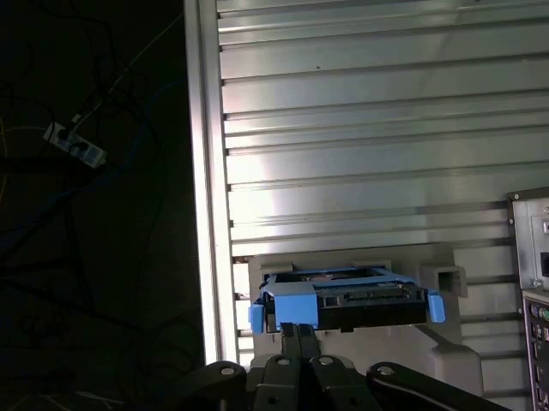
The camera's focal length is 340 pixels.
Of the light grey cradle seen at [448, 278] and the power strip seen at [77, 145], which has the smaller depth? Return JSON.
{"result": "light grey cradle"}
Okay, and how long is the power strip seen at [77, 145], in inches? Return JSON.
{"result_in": 9.8}
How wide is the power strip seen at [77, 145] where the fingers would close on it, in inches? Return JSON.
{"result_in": 3.0}
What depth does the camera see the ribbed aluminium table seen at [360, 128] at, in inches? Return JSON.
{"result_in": 14.6}
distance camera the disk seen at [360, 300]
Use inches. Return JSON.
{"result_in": 8.3}
